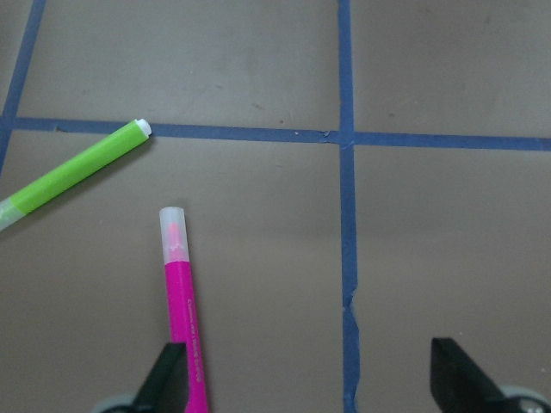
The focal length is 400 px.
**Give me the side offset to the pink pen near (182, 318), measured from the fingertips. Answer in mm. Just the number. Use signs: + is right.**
-68

